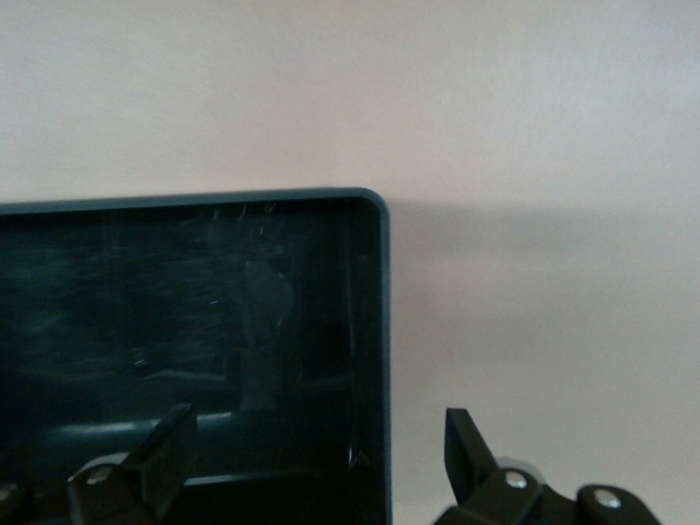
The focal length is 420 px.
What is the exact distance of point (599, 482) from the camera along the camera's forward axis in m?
0.368

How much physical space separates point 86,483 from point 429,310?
23.6 cm

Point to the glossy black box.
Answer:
(372, 284)

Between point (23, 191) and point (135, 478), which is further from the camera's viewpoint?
point (23, 191)

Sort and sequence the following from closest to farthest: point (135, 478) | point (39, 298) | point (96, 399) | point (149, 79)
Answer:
point (135, 478)
point (149, 79)
point (39, 298)
point (96, 399)

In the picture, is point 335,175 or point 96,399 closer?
point 335,175

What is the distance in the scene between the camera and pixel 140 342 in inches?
11.30

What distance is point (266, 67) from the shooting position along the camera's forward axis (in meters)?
0.253

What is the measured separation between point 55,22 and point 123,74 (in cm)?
4.2

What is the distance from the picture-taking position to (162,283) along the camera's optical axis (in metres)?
0.278

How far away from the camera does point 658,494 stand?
14.48 inches

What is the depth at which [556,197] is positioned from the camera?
292 mm

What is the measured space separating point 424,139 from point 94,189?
0.210 meters

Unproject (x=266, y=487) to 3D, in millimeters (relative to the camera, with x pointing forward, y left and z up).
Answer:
(318, 65, -169)

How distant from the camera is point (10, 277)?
268mm

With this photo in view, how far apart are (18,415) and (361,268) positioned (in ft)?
0.850

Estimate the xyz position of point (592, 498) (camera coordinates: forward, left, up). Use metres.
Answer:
(0.096, -0.055, -0.054)

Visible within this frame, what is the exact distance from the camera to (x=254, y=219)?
10.77 inches
